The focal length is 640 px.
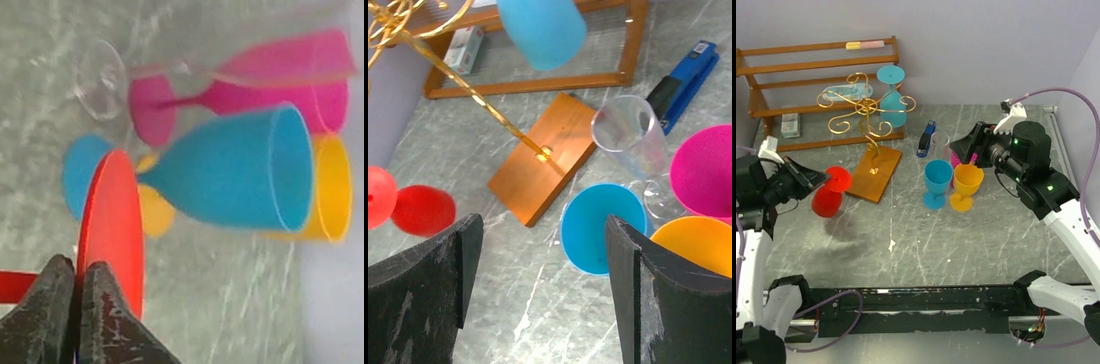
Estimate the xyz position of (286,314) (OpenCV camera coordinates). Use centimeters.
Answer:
(13.2, 17.2, 84.6)

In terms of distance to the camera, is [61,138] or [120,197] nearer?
[120,197]

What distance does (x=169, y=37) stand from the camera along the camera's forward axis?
622mm

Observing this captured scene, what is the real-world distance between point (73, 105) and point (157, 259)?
172mm

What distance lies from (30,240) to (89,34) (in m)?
0.18

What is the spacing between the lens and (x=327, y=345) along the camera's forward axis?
92.5 centimetres

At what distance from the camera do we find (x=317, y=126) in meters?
0.49

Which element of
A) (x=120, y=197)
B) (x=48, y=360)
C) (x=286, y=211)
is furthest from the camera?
(x=286, y=211)

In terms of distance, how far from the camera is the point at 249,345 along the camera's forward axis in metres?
0.74

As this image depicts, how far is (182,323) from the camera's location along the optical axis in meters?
0.62

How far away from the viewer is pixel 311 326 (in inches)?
36.94

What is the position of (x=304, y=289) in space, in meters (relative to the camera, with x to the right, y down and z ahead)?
(0.164, 0.148, 0.900)

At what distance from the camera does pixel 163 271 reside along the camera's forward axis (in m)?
0.59

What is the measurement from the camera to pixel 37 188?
1.485 feet

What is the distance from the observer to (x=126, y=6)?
0.56m

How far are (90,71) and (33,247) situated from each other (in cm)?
15.4

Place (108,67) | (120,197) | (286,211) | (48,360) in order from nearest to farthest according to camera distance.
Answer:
(48,360) < (120,197) < (286,211) < (108,67)

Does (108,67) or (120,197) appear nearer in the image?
(120,197)

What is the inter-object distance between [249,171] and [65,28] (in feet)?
0.63

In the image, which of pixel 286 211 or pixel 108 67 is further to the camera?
pixel 108 67

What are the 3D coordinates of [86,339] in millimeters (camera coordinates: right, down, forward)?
(-14, 23, 93)

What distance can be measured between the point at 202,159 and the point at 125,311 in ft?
1.05

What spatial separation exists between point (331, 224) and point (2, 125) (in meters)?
0.27
